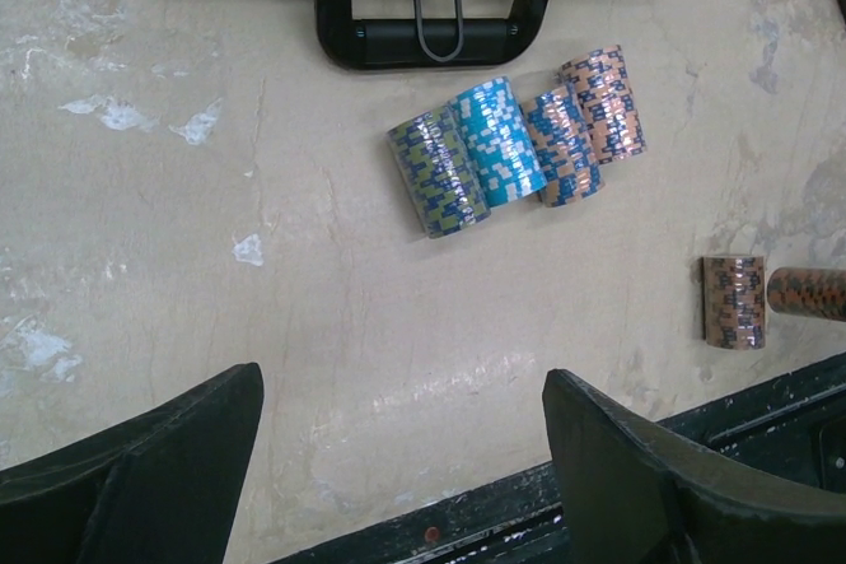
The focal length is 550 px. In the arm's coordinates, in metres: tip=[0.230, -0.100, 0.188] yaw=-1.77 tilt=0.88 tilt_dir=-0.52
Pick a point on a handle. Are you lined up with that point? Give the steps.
Handle: at (433, 35)
Spot straight below the gripper: (304, 321)
Offset right in the image ~ 0.066 m
Offset up in the image ~ 0.161 m
Image right, in the arm's axes = (cos(yaw), sin(yaw)) = (cos(-1.77), sin(-1.77)) = (-0.198, -0.980)
Image up, in the arm's axes = (-sin(yaw), cos(yaw)) = (0.980, -0.198)
Move = offset right * image right + offset up * image up = 0.066 * (-0.198, -0.980) + 0.161 * (0.980, -0.198) = (0.145, -0.097) m
Goal = tip + move = (0.230, -0.100) + (0.145, -0.097) = (0.375, -0.197) m
Distance to move = sqrt(0.145**2 + (-0.097)**2) = 0.174 m
Lined up (within 0.02 m)? 0.174 >= 0.02, so no
